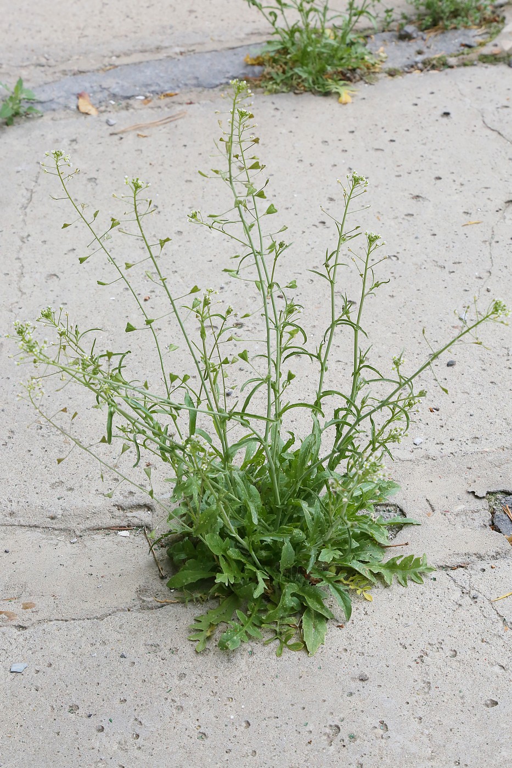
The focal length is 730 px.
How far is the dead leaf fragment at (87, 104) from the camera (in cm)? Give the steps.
Opposite edges: (80, 92), (95, 116)
Physical size ~ 14.9 cm
Size in pixels = sqrt((95 - 80)**2 + (116 - 92)**2) = 28 px
Distance from the camera = focal length * physical size / size in pixels = 730 * 14.9 / 28 = 388.5 cm
